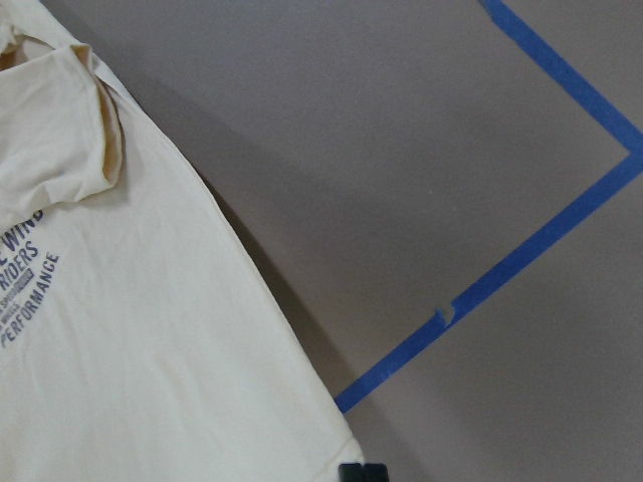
Measured in 3D, the distance from the spot at pixel 130,45 to the spot at pixel 88,73 is 3.8 cm.
In camera coordinates, the spot at pixel 273,156 has a depth of 28.0 cm.
Along the camera's viewing axis, the spot at pixel 158,76 is 30.1 cm out.
The depth at the spot at pixel 249,15 is 28.3 cm.
Along the camera's viewing axis, the spot at pixel 130,45 is 30.7 cm out.
